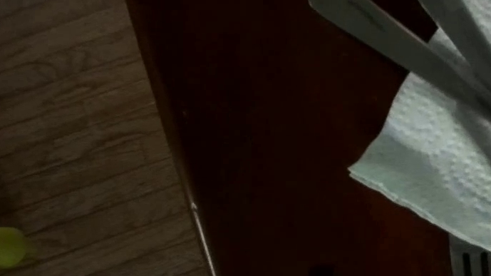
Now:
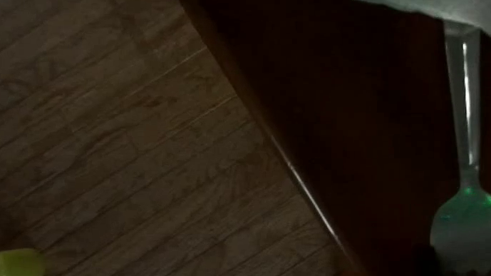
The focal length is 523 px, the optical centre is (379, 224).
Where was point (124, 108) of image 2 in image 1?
[144, 114]
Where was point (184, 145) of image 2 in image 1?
hidden
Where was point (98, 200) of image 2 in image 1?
[96, 197]
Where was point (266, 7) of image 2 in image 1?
[246, 168]
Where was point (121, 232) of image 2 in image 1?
[110, 234]
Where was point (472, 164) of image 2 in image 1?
out of view
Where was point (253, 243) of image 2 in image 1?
out of view
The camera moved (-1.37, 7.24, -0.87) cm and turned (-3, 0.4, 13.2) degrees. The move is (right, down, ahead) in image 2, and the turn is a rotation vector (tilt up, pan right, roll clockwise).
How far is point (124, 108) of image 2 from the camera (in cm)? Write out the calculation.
In image 1: (144, 114)
Lens distortion: small
Without the rotation = (144, 114) rotated by (3, -0.4, -13.2) degrees = (115, 143)
Shift in y = 143 − 108 = 35 px
Pixels from centre = 143 − 224 = -81 px
Depth = (focal length × move down − pixels from centre × move ahead) / shift = (523 × 7.24 − (-81) × (-0.87)) / 35 = (3786.52 − 70.47) / 35 = 3716.05 / 35 = 106.2 cm
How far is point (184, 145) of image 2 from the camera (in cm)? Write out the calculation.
In image 1: hidden, so can't triangulate
Depth ≈ 103.9 cm
